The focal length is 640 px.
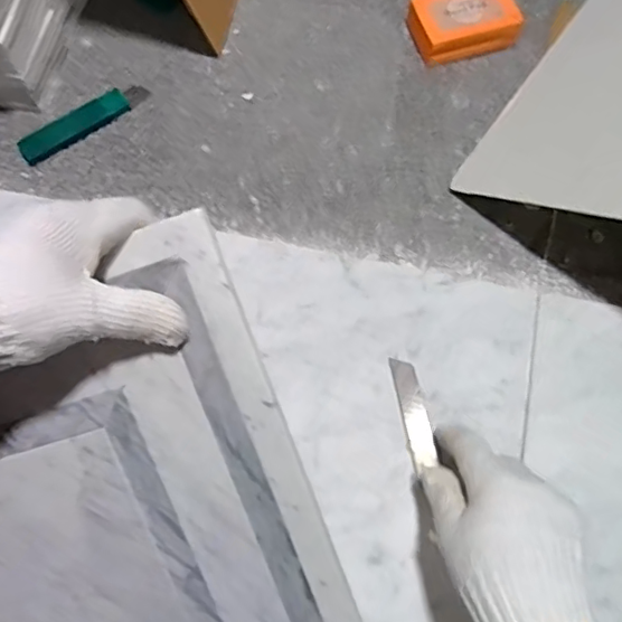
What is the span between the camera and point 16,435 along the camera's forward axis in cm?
38.8

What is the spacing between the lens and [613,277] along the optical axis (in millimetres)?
513

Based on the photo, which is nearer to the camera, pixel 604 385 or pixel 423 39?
pixel 604 385

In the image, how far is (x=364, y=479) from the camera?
18.07 inches

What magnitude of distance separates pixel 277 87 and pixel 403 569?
1.368 feet

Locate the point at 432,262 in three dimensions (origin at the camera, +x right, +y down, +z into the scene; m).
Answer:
(0.100, -0.041, 0.516)

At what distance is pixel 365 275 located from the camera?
0.50m

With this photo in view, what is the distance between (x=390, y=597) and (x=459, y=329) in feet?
0.65

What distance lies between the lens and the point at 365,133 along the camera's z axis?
559 millimetres

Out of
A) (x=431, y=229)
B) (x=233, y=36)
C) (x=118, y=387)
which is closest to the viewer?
(x=118, y=387)

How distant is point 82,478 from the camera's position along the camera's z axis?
390 mm

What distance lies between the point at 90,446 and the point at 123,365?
5.7 centimetres

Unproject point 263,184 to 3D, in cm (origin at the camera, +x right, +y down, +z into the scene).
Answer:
(-4.1, -11.0, 54.2)

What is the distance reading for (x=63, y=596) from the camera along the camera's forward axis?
419mm

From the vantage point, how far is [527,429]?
464 millimetres

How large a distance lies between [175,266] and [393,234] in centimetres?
23.0

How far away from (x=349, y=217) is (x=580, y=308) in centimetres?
20.0

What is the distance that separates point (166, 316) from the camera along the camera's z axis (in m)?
0.34

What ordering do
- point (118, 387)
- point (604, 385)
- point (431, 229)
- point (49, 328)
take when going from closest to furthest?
point (49, 328), point (118, 387), point (604, 385), point (431, 229)

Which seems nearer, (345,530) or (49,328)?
(49,328)

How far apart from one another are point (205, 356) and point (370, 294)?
7.15 inches

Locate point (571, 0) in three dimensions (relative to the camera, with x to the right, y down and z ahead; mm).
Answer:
(261, -311, 609)

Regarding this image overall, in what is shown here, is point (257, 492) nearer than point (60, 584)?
Yes
